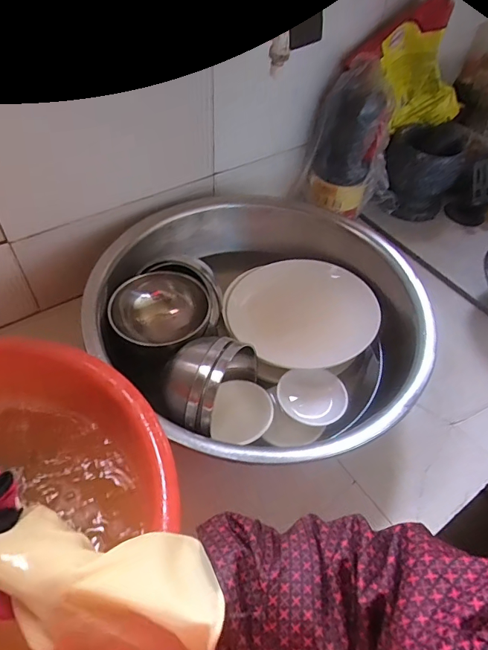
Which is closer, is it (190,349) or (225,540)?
(225,540)

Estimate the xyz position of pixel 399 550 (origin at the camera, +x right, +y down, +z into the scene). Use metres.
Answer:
(0.101, 0.147, 0.288)

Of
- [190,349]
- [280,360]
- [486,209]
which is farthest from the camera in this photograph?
[486,209]

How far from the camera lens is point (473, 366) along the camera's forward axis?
2.253 ft

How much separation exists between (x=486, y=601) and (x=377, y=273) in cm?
48.8

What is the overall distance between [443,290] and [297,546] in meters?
0.586

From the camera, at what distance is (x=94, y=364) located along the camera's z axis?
1.597 ft

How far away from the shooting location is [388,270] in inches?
25.26

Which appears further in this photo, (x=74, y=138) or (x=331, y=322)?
(x=74, y=138)

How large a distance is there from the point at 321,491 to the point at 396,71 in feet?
2.342

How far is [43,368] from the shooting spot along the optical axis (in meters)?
0.546

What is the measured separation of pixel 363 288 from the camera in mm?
655

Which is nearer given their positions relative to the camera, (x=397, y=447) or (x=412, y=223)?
(x=397, y=447)

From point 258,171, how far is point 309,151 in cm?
9.7

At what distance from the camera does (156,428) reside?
0.455 meters

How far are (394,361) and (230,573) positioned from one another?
1.268 ft

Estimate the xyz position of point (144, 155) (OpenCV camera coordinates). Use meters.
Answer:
(-0.160, -0.273, 0.714)

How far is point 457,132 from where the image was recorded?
79.4cm

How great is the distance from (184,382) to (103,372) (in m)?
0.093

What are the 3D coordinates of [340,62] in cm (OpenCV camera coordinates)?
(15.6, -42.6, 71.6)

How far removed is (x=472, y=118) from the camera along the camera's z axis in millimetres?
885

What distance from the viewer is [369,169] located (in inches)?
30.39

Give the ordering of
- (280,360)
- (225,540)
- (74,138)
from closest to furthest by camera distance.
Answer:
(225,540)
(280,360)
(74,138)
